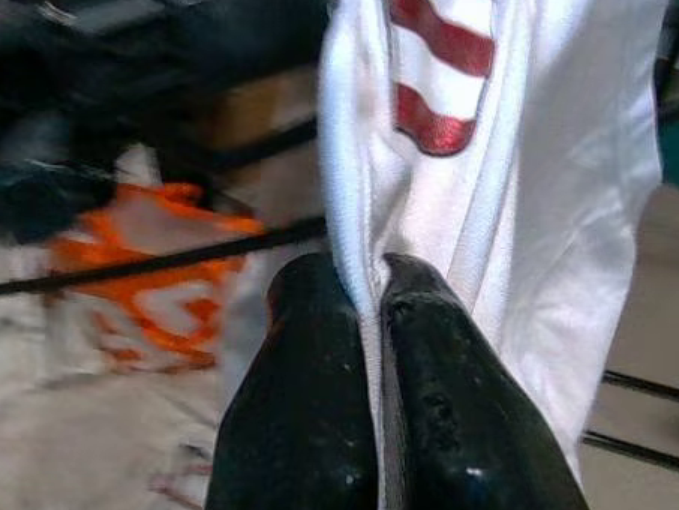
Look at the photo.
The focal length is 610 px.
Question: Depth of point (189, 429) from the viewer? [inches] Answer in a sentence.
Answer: In this image, the depth of point (189, 429) is roughly 38.0 inches.

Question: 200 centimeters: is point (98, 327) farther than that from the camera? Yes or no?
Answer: no

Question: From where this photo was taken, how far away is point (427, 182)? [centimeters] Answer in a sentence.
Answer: The distance from the camera to point (427, 182) is 11.2 centimeters.

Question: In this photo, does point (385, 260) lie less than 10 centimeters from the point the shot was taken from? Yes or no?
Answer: yes

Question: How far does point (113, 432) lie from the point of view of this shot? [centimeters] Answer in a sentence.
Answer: From where the picture was taken, point (113, 432) is about 96.7 centimeters away.

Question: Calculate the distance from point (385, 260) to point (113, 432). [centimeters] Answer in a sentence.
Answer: The real-world distance between point (385, 260) and point (113, 432) is approximately 100.1 centimeters.

